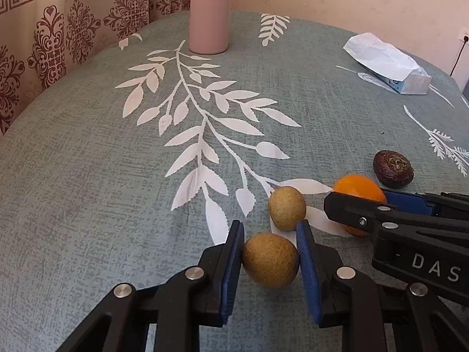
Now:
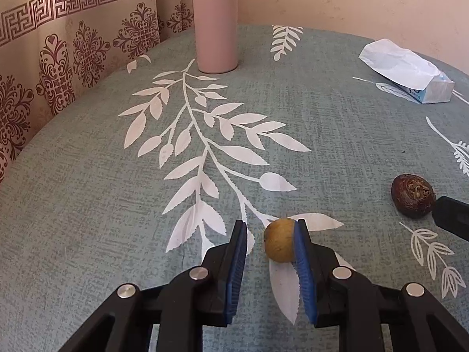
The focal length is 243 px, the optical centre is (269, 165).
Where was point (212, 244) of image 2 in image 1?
[215, 203]
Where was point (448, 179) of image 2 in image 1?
[423, 160]
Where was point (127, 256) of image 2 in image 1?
[131, 216]
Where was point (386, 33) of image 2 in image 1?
[369, 28]
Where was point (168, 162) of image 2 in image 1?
[168, 130]
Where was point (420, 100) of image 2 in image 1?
[398, 90]
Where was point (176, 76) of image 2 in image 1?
[170, 54]
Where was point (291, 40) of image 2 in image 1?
[279, 28]
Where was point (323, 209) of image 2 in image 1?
[314, 176]
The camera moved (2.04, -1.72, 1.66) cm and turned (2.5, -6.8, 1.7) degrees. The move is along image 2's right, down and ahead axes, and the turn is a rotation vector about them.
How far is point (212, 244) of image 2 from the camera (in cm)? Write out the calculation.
Same point in image 1: (215, 203)
Lens distortion: small
With the camera's turn undone = (215, 203) rotated by (-2.5, 6.8, -1.7) degrees = (246, 214)
Disparity in x = 246 - 212 = 34 px
Pixels from centre = 246 - 269 = -23 px
Depth = (focal length * move right - pixels from centre * move ahead) / disparity = (243 * 2.04 - (-23) * 1.66) / 34 = (495.72 - (-38.18)) / 34 = 533.9 / 34 = 15.7 cm
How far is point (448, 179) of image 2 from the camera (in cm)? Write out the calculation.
Same point in image 1: (423, 160)
Lens distortion: too large to triangulate
Depth by eye: about 20.2 cm
